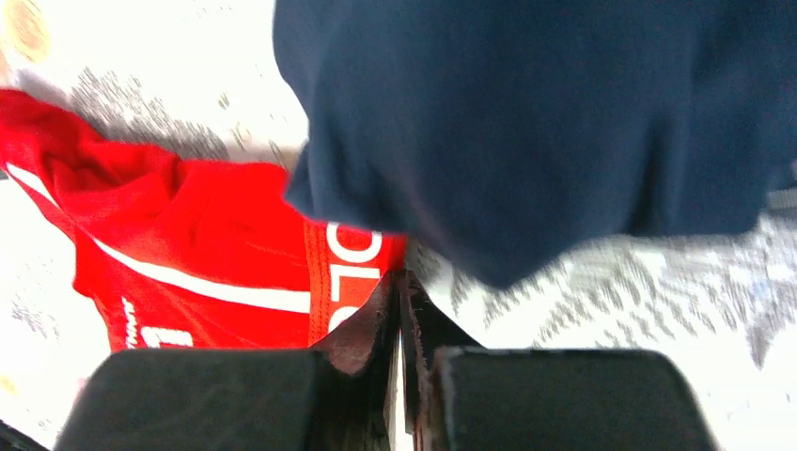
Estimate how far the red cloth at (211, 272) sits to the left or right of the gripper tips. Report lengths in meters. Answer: 0.075 m to the left
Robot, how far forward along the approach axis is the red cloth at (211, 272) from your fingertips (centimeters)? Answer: 0.9 cm
